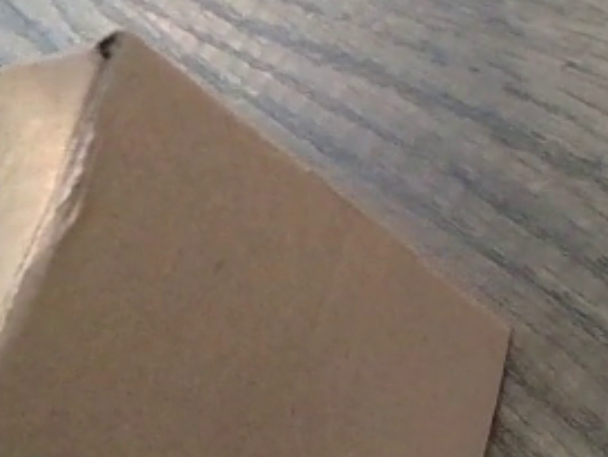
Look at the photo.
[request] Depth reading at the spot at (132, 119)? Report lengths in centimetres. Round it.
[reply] 10
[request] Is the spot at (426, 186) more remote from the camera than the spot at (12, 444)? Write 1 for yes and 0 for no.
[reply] 1
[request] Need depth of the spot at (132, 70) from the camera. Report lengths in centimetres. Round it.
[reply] 10
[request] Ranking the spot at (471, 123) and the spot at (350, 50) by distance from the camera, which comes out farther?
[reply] spot at (350, 50)
